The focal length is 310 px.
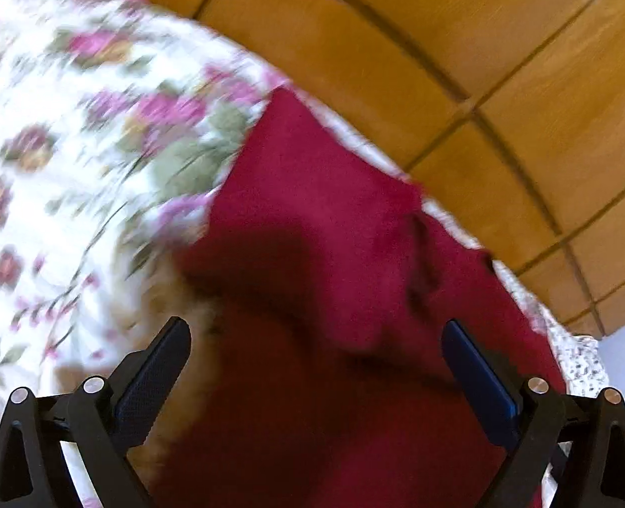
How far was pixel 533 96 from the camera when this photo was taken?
33.4 cm

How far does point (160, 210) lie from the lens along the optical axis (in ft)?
0.511

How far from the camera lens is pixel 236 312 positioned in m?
0.153

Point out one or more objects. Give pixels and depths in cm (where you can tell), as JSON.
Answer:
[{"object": "floral bedspread", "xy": [17, 160]}, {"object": "wooden panelled wall", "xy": [467, 27], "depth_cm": 29.3}, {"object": "dark red garment", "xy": [341, 252]}]

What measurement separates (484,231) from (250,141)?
1.672 feet

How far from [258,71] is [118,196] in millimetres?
259

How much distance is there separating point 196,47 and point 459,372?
34.9 cm

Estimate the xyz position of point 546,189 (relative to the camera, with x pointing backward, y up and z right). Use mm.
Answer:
(-440, 112, 432)

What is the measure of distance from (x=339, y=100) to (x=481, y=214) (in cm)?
32.9

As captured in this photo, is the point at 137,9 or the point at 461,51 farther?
the point at 461,51

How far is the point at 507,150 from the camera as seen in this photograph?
0.410 metres

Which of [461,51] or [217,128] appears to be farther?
[461,51]

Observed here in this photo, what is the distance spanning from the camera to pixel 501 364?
0.078m

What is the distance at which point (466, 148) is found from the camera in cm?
42.5

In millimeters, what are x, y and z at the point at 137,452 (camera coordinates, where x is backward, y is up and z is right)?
(-89, -80, -69)

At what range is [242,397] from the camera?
0.130 m

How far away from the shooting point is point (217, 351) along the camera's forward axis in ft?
0.454

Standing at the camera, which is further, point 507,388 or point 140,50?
point 140,50
